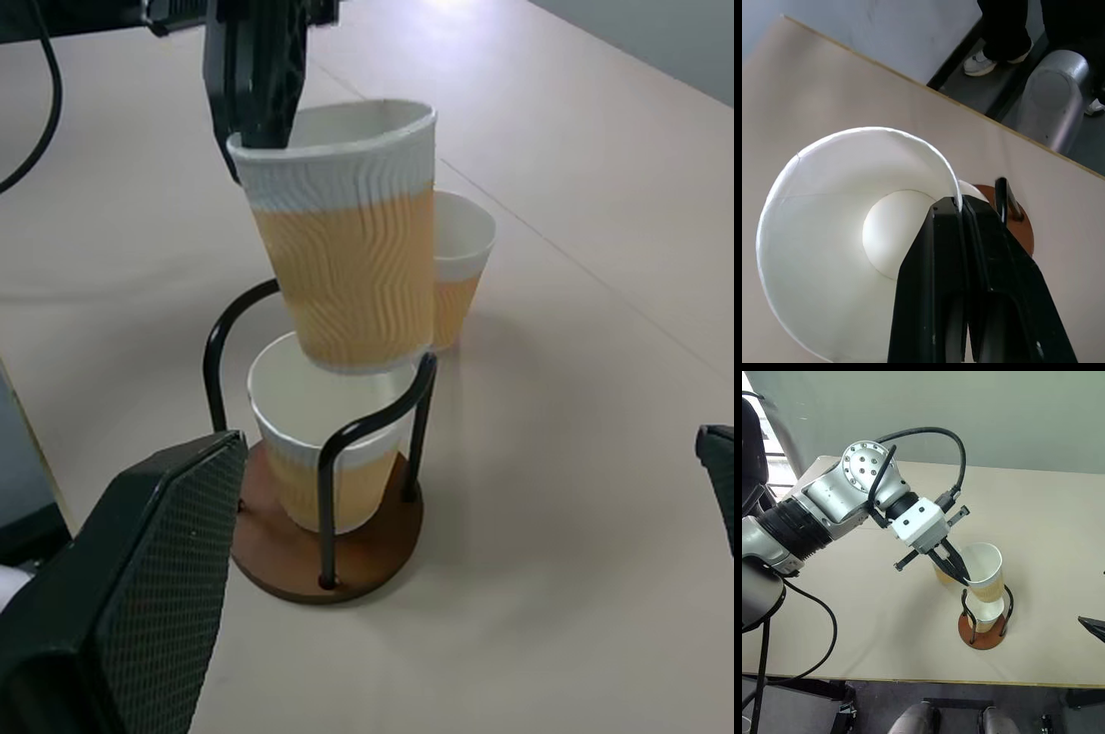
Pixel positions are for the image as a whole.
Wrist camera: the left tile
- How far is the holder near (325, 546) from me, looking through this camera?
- 10.6 in
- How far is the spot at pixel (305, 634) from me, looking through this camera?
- 11.7 in
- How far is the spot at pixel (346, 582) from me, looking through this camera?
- 12.1 in
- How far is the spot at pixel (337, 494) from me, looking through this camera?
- 10.8 in
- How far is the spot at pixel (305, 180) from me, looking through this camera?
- 7.9 in
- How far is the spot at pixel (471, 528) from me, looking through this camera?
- 13.2 in
